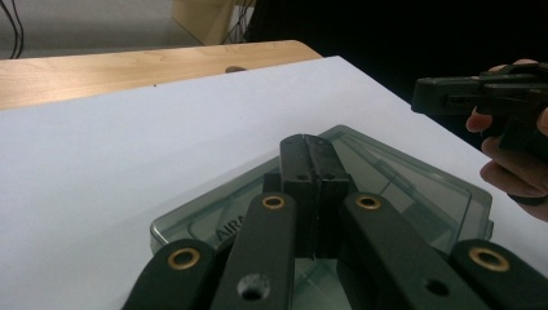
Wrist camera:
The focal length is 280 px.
Can you tell how much farther the camera is from the surface at 312,97 than from the surface at 495,110? (in cm) ~20.4cm
Compute the norm of the vector from the surface at 141,20 to the surface at 93,176. (in cm) ~207.0cm
How far apart, point to point, are the surface at 118,206 and the surface at 495,110? (in cm) ~26.4cm
Which one is farther, camera-wise: the surface at 141,20 or the surface at 93,176? The surface at 141,20
For the log: distance between the surface at 305,120 and the surface at 277,270? (in cm) ~30.3cm
